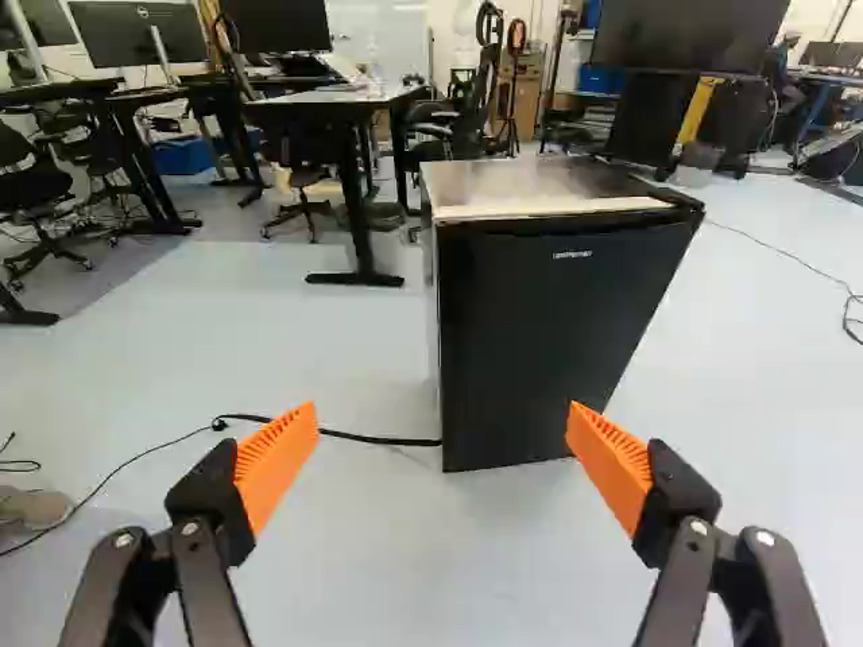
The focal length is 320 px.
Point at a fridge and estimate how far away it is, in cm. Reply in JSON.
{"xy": [567, 324], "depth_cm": 66.1}
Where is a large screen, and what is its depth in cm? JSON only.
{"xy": [688, 28], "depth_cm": 236.4}
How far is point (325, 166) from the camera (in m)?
2.093
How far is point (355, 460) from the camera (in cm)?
96.6
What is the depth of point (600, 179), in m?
0.684
